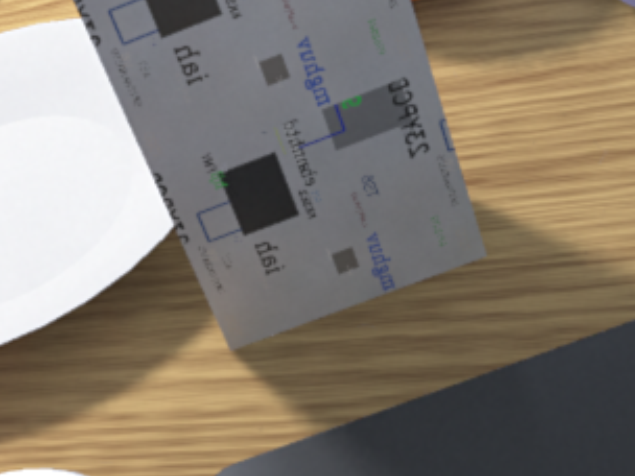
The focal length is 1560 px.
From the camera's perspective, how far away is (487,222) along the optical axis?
0.517 metres

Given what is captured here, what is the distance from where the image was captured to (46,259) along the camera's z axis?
1.827 ft

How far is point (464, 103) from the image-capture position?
1.852ft

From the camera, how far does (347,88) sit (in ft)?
1.483

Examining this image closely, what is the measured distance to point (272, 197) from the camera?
0.469 metres

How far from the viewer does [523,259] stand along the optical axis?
0.500 m

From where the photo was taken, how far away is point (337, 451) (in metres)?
0.452

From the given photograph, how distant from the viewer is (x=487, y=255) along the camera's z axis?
50.6cm

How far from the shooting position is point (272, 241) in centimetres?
48.0
